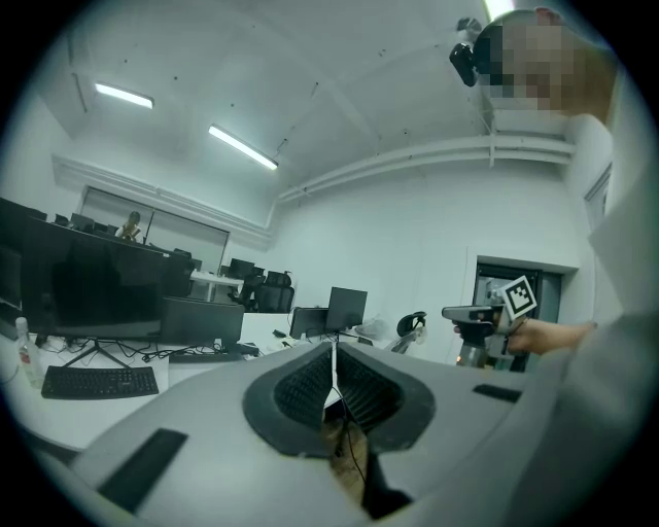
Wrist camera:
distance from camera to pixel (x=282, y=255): 341 cm
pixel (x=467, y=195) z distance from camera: 137 cm
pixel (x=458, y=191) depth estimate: 144 cm
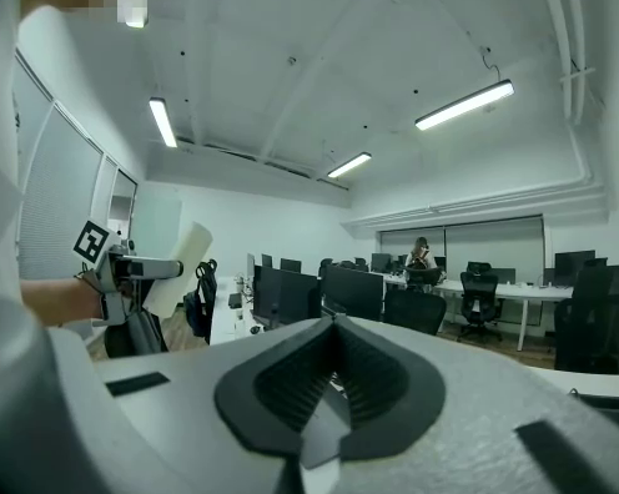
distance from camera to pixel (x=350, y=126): 286 cm
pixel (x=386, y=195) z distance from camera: 419 cm
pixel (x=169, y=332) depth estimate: 257 cm
